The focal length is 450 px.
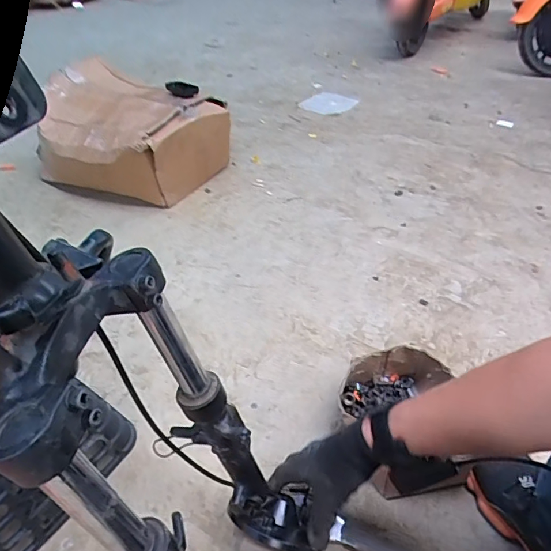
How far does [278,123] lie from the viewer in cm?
173.4

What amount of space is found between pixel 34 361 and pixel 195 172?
1082 millimetres

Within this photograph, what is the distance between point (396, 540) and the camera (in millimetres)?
600

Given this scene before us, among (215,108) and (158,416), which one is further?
(215,108)

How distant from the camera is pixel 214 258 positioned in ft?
3.478

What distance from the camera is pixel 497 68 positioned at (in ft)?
8.050

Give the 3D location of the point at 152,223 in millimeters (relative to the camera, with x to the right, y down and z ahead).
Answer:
(-327, -138, 1193)

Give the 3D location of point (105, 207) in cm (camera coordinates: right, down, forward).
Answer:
(-47.2, -18.9, 124.6)

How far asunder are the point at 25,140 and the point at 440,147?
4.508 feet

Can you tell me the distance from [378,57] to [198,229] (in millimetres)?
1988

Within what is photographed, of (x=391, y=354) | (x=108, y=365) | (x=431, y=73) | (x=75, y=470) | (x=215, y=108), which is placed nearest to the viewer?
(x=75, y=470)

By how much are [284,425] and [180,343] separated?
1.329 ft

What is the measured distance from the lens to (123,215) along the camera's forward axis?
1.241m

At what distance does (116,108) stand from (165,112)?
0.144 meters

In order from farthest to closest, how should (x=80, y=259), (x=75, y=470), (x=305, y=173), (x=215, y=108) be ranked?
(x=305, y=173)
(x=215, y=108)
(x=80, y=259)
(x=75, y=470)

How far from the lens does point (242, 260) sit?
41.83 inches

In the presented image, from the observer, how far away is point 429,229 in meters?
1.171

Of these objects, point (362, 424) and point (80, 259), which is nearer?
point (80, 259)

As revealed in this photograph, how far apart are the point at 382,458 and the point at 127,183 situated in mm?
970

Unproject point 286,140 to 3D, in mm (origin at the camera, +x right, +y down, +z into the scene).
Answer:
(38, -479, 1593)

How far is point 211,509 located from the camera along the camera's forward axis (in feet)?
2.082

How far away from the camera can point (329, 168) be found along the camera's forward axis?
1.441m

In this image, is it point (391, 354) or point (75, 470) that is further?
point (391, 354)
